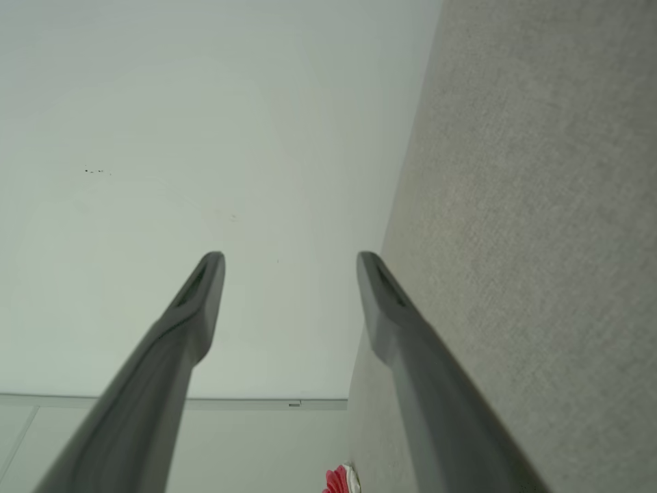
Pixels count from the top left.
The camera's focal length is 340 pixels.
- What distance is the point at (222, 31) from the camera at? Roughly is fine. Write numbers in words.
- forty-seven centimetres
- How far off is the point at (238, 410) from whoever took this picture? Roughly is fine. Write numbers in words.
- one hundred one centimetres
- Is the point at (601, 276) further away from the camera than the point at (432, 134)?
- nope
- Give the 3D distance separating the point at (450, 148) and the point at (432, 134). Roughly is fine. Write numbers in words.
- five centimetres
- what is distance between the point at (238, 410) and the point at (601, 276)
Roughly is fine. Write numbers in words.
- one hundred six centimetres
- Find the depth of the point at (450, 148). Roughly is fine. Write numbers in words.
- twenty-eight centimetres
